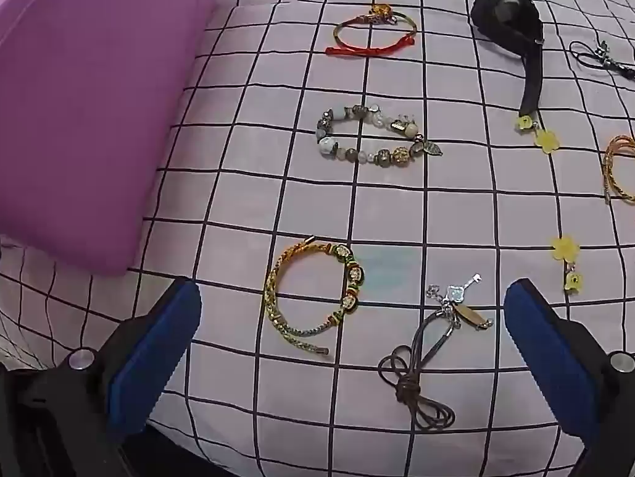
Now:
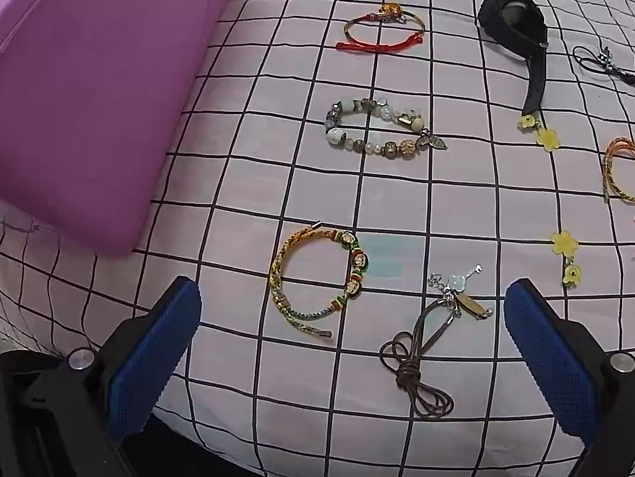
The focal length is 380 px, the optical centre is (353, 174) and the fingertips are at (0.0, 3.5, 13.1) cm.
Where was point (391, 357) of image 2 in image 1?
[390, 372]
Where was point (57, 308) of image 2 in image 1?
[56, 328]
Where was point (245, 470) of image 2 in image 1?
out of view
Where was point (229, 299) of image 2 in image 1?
[224, 317]
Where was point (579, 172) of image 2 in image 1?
[579, 173]
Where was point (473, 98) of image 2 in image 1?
[468, 100]
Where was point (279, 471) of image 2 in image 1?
out of view
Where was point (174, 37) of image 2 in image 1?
[161, 50]
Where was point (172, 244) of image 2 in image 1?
[166, 262]
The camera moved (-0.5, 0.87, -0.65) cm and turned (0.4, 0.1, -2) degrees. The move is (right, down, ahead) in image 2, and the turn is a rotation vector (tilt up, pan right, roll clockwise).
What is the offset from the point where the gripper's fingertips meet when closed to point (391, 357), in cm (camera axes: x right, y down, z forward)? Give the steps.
Match in image 1: (390, 372)
Lens distortion: too large to triangulate
Estimated depth ≈ 20.2 cm
Right of the camera ≈ 2.2 cm
Down from the camera ≈ 10.7 cm
Offset = (right, down, depth) - fingertips = (2.2, 10.7, 20.2) - (0.0, 3.5, 13.1) = (2.2, 7.2, 7.1) cm
Between the fingers? no
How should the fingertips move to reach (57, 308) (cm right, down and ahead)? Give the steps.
Match in image 1: (56, 328)
Lens distortion: too large to triangulate
Estimated depth ≈ 21.5 cm
Right of the camera ≈ -23.2 cm
Down from the camera ≈ 10.4 cm
Offset = (right, down, depth) - fingertips = (-23.2, 10.4, 21.5) - (0.0, 3.5, 13.1) = (-23.2, 6.9, 8.4) cm
Between the fingers? no
